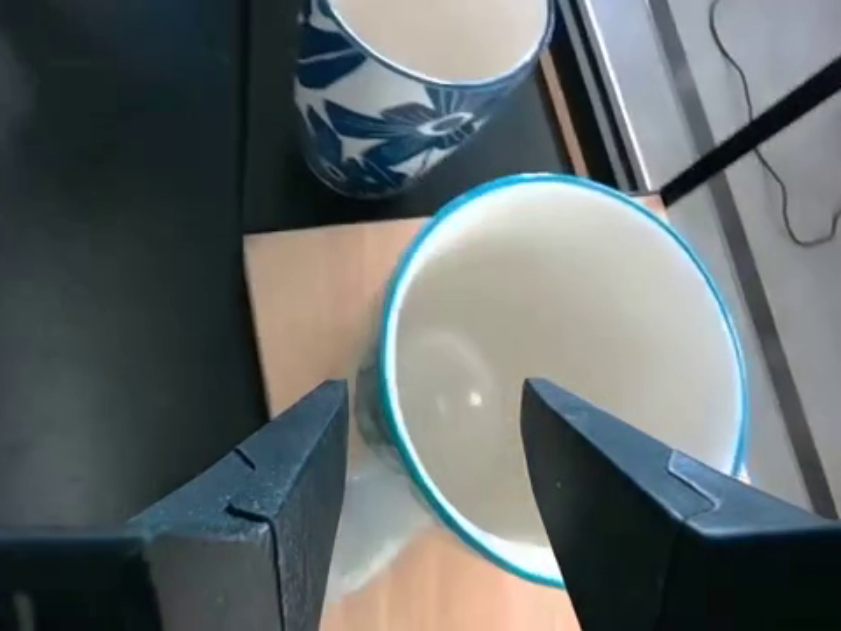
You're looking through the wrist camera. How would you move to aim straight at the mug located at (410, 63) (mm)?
left by 6, up by 68
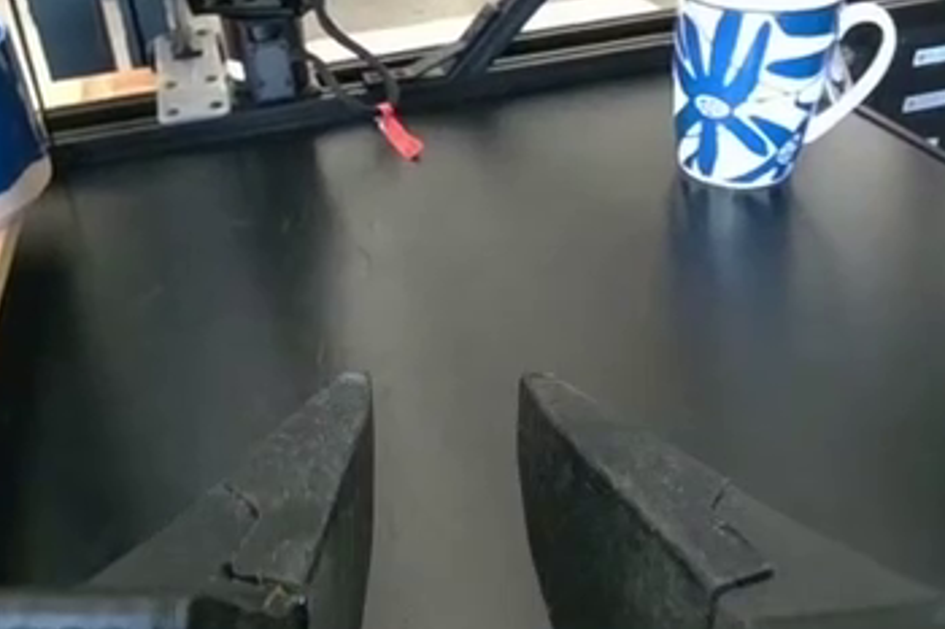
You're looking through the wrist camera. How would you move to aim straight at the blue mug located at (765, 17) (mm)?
right by 188, up by 20
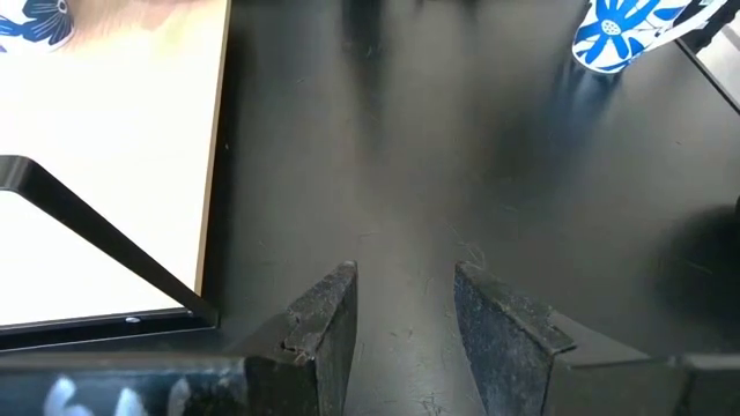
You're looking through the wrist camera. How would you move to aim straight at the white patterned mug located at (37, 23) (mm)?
left by 271, up by 94
